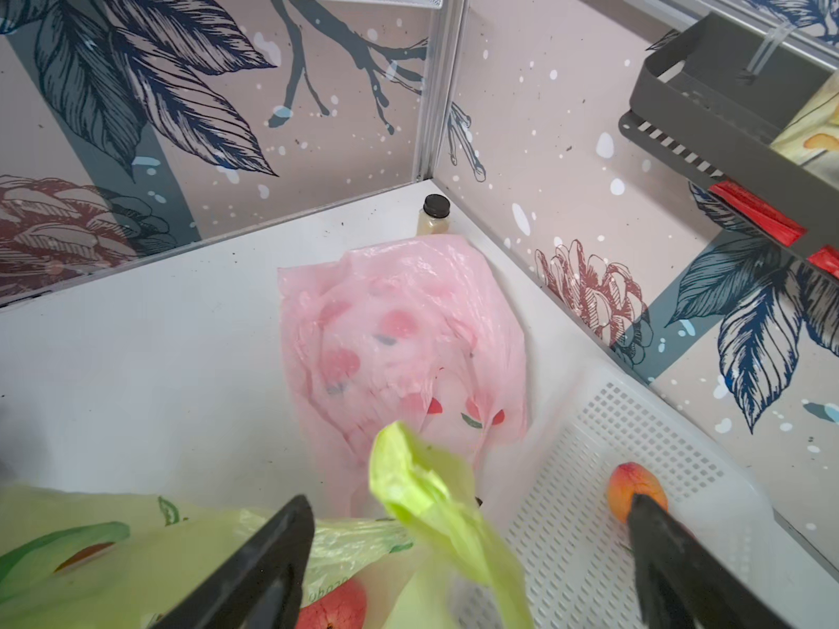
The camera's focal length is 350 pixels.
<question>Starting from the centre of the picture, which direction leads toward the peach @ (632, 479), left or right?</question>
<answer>right</answer>
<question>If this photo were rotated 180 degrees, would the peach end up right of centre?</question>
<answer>no</answer>
